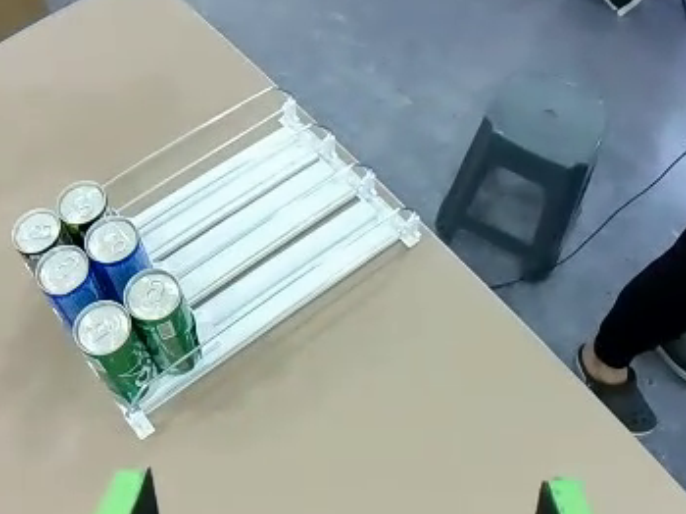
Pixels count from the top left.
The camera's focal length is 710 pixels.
### To touch the green can near column 163, row 316, would the camera have to travel farther than the grey stool near column 541, row 130 is from it?
No

### Would pulling the green can near column 163, row 316 to the right bring it closer to the centre of the photo?
Yes

### Applying a synthetic depth-of-field filter focused right near the lens, which would lose less detail, the green can near column 163, row 316 or the grey stool near column 541, row 130?
The green can

### Which half of the photo would you search to find the grey stool near column 541, row 130, right or left?
Right

